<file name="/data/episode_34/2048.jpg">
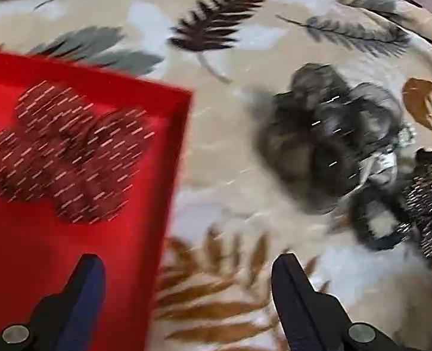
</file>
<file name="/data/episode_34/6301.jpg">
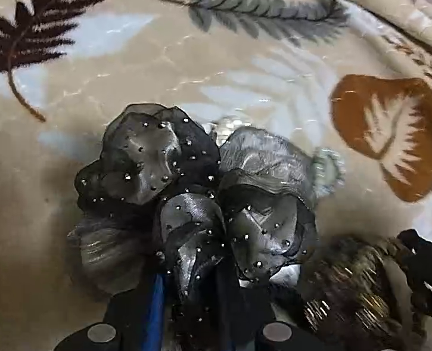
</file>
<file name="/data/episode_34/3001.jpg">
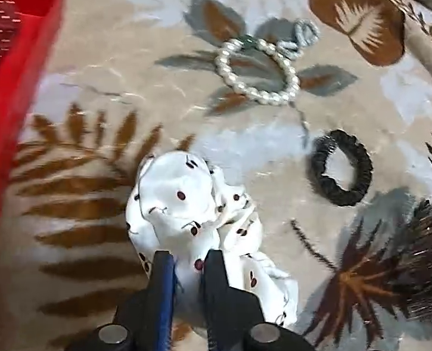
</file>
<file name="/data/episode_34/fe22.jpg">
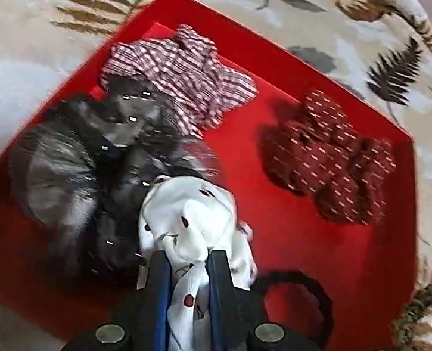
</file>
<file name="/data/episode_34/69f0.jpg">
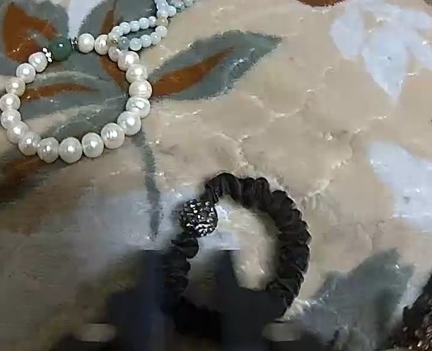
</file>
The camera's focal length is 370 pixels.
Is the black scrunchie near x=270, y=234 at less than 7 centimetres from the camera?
Nope.
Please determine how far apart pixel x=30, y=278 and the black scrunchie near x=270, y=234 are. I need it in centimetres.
8.7 centimetres.
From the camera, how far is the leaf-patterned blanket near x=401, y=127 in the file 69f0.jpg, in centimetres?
16.3 centimetres.
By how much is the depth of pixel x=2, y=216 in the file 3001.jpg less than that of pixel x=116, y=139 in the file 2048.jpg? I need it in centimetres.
4.1 centimetres.
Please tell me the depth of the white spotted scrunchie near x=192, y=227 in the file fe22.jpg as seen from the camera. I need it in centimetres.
11.8 centimetres.
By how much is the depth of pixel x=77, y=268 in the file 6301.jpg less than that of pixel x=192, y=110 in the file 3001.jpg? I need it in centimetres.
7.4 centimetres.
